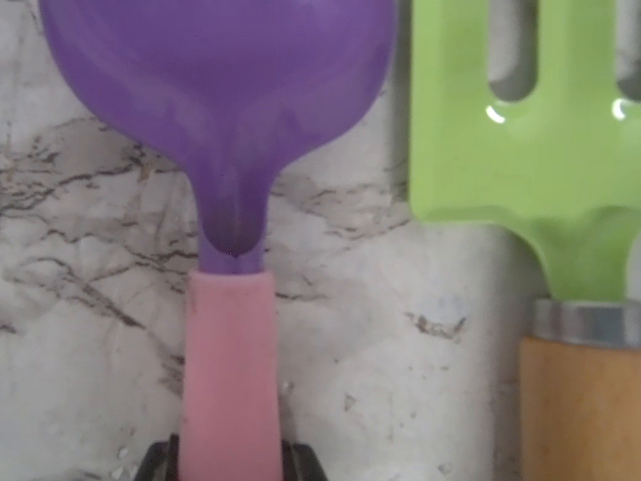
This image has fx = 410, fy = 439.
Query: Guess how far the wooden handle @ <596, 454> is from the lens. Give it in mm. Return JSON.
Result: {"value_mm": 94}
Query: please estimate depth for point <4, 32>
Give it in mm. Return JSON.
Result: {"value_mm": 80}
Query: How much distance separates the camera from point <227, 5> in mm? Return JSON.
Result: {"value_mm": 85}
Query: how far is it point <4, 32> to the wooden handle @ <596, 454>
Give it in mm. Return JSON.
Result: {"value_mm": 148}
